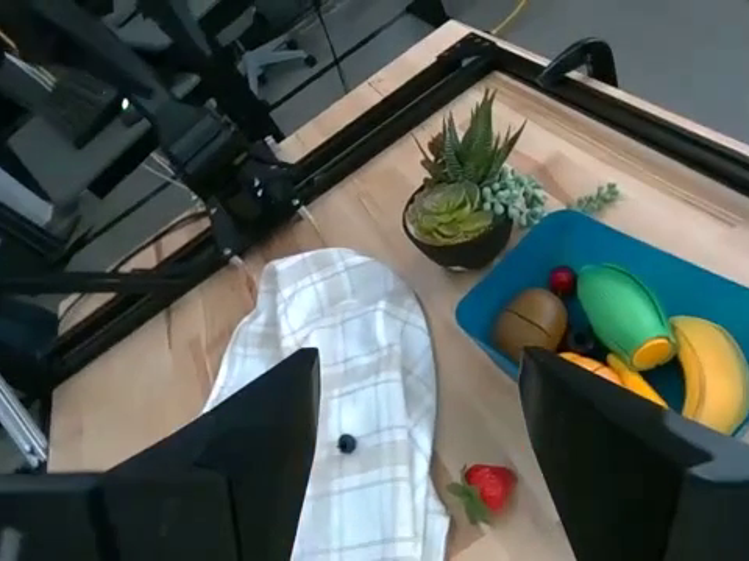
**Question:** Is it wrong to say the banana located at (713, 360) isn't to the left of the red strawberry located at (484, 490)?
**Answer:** no

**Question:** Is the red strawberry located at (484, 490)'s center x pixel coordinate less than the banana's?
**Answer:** yes

